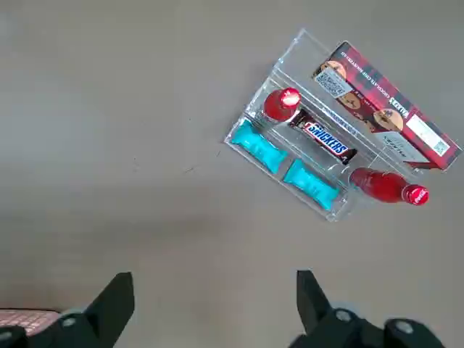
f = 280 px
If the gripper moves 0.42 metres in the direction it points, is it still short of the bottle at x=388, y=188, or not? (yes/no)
No.
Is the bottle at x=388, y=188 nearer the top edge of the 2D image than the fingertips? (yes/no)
Yes.
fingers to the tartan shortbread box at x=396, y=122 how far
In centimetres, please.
Roughly 36.7 centimetres.
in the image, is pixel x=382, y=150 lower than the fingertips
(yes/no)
No.
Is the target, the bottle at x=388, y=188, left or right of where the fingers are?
Right, I think.
